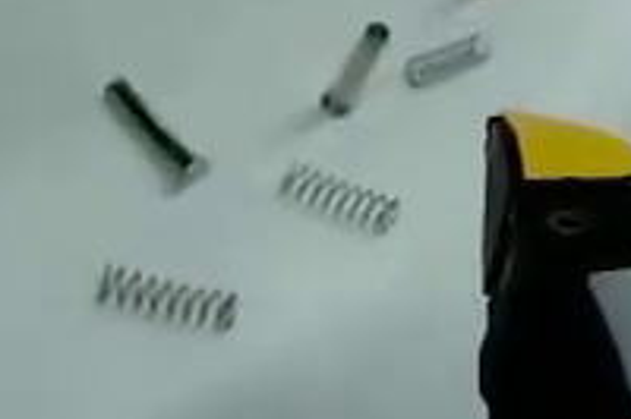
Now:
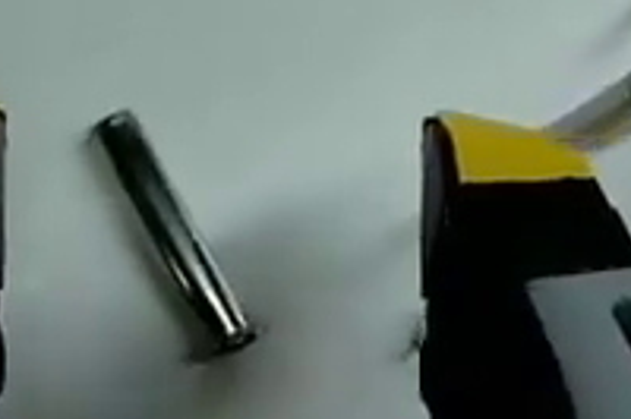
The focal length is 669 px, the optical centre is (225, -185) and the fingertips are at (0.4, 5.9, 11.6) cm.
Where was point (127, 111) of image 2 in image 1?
[123, 78]
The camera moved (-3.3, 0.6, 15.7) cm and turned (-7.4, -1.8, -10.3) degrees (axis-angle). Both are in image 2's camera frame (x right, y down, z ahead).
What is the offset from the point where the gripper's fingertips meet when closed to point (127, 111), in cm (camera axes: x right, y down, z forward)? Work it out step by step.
Same point in image 1: (123, 78)
Lens distortion: large, but it mostly cancels out here
Without the rotation = (123, 78) rotated by (7.4, 1.8, 10.3) degrees = (112, -37)
Parallax in y = -37 - 111 = -148 px
Pixels from centre = -37 - (-185) = 148 px
Depth = (focal length * move down - pixels from centre * move ahead) / parallax = (669 * 0.6 - 148 * 15.7) / (-148) = (401.4 - 2323.6) / (-148) = -1922.2 / (-148) = 13.0 cm
Right of the camera: about -2.1 cm
Down from the camera: about 6.2 cm
From the fingertips = (right, down, depth) - fingertips = (-2.1, 6.2, 13.0) - (0.4, 5.9, 11.6) = (-2.5, 0.3, 1.4) cm
Between the fingers? maybe
